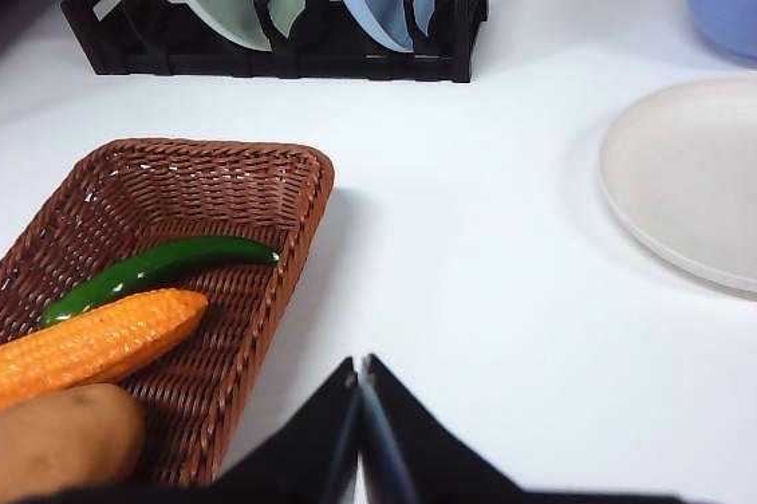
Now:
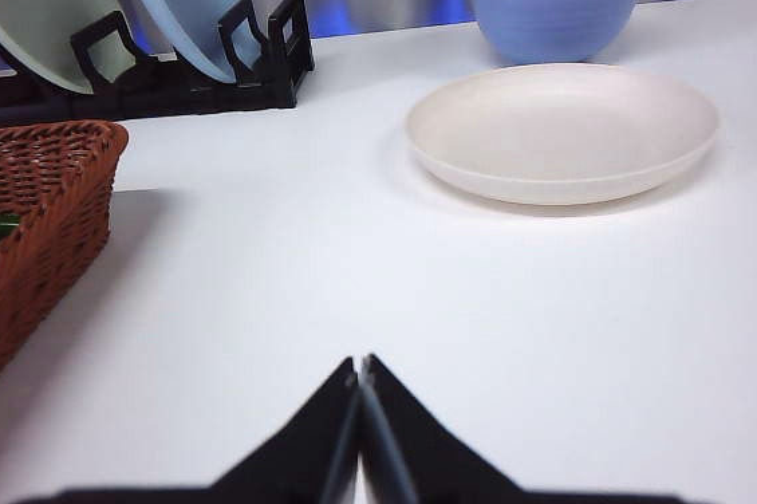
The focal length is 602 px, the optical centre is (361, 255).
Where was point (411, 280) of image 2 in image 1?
[595, 356]
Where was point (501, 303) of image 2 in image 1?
[684, 404]
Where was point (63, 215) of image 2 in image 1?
[292, 275]
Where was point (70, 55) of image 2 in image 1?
[250, 11]
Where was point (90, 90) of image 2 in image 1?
[268, 47]
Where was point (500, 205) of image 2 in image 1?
[690, 270]
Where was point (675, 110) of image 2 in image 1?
out of view
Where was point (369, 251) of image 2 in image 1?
[552, 308]
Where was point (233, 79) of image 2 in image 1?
[410, 50]
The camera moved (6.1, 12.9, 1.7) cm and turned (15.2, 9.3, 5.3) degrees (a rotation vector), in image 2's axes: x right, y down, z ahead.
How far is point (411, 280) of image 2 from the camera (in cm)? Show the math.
Match in image 1: (595, 356)
Lens distortion: small
Without the rotation = (595, 356) rotated by (-15.2, -9.3, -5.3) degrees = (517, 503)
Parallax in y = 503 - 280 = 223 px
Pixels from centre = 503 - 255 = 248 px
Depth = (focal length * move down - pixels from centre * move ahead) / parallax = (602 * 12.9 - 248 * 1.7) / 223 = (7765.8 - 421.6) / 223 = 7344.2 / 223 = 32.9 cm
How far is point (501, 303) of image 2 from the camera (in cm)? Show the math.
Match in image 1: (684, 404)
Lens distortion: small
Without the rotation = (684, 404) rotated by (-15.2, -9.3, -5.3) degrees = (611, 542)
Parallax in y = 542 - 303 = 239 px
Pixels from centre = 542 - 255 = 287 px
Depth = (focal length * move down - pixels from centre * move ahead) / parallax = (602 * 12.9 - 287 * 1.7) / 239 = (7765.8 - 487.9) / 239 = 7277.9 / 239 = 30.5 cm
